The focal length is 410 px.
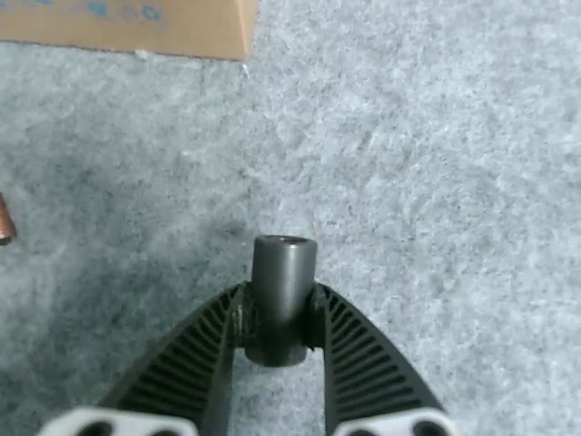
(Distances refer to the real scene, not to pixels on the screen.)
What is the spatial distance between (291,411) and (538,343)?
0.307ft

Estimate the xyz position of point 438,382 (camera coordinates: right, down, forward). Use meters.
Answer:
(0.049, 0.059, 0.148)

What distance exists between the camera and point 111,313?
0.16 metres

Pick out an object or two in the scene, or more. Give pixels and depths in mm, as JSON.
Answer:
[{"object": "black sleeve", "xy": [283, 282], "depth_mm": 111}]

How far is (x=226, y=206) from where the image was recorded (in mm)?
170

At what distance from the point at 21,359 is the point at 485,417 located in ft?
0.56

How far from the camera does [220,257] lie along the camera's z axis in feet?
0.54

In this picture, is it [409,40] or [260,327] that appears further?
[409,40]

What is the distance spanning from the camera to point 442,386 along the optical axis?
0.15 metres

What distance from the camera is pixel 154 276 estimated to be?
161 mm

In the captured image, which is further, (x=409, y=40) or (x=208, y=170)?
(x=409, y=40)

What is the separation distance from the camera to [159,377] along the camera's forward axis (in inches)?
3.27

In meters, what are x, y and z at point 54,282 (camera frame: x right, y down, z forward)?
(-0.096, 0.025, 0.161)

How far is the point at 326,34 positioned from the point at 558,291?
0.497 feet

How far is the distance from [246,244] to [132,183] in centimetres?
5.7

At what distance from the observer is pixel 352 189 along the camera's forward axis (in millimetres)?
172

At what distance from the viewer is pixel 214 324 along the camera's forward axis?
103 millimetres

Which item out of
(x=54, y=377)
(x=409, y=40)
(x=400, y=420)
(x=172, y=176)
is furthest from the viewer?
(x=409, y=40)
